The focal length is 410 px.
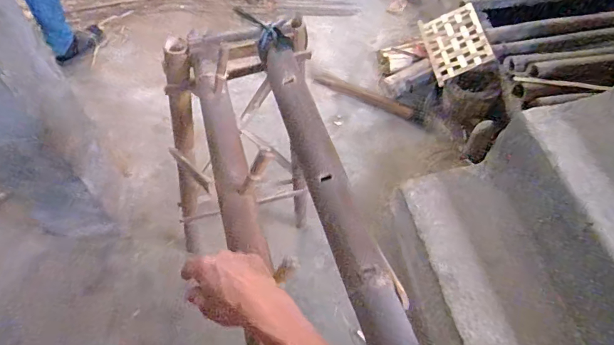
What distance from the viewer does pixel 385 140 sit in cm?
177.3

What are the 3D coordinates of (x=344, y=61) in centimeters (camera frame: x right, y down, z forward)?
(19.1, -56.9, 208.0)

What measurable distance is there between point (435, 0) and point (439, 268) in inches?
51.62

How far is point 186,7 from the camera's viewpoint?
1955 millimetres

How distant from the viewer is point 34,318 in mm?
1262

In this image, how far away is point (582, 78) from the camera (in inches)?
52.78

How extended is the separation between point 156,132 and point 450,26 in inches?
48.97

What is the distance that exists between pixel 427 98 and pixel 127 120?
118.8cm

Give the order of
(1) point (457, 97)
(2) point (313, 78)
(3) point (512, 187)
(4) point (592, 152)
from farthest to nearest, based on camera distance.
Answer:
(2) point (313, 78) → (1) point (457, 97) → (3) point (512, 187) → (4) point (592, 152)

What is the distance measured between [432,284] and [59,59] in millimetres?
1646

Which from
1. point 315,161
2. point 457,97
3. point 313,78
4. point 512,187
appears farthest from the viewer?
point 313,78

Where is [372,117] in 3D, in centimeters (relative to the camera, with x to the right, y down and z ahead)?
(28.3, -23.9, 175.8)

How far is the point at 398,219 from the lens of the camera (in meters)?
1.431

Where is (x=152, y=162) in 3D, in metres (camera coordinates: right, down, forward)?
(-0.580, -0.038, 1.537)

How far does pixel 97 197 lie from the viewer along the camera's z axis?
1.217 m

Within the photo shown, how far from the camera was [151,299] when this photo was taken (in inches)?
50.18

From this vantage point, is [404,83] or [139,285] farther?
[404,83]

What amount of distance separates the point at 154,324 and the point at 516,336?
1006 mm

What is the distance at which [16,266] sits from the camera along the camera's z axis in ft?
4.329

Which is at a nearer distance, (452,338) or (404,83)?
(452,338)

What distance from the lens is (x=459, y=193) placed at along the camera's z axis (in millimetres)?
1404

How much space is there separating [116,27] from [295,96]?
64.02 inches

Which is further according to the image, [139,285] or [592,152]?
[139,285]
